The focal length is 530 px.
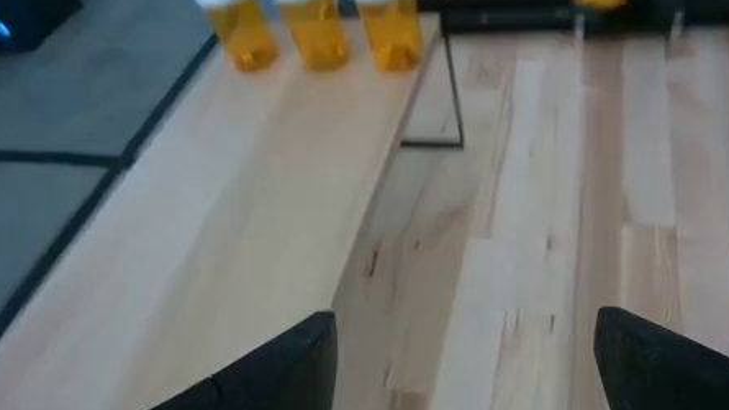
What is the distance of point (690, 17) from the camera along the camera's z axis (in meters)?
0.580

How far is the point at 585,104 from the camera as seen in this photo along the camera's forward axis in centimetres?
54.9

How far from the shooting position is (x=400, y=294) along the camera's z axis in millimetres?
452

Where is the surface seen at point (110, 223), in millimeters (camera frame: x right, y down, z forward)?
(-170, 13, 375)

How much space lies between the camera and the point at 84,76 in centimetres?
272.5

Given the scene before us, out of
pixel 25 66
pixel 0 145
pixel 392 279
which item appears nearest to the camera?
pixel 392 279

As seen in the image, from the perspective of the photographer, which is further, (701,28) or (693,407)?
(701,28)

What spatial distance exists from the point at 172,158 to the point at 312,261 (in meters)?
0.163

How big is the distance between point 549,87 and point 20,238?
2.049 m

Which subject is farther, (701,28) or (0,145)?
(0,145)

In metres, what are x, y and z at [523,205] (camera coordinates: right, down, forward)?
(0.147, 0.001, 0.480)

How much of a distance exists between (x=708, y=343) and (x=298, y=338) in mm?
377

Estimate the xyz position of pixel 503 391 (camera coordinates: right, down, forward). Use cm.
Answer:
(10.2, 13.6, 37.1)

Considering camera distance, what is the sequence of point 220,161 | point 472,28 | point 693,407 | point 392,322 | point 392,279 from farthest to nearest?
point 472,28
point 392,279
point 392,322
point 220,161
point 693,407

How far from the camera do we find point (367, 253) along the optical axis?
491 mm

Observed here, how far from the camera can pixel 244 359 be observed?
81 millimetres

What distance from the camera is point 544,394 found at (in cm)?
36.1

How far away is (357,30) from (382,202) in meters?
0.161

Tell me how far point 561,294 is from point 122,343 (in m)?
0.312

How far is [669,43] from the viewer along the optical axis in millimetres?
580

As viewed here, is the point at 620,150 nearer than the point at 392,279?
No

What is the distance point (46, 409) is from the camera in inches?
11.24

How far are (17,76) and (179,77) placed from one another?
3.294 feet
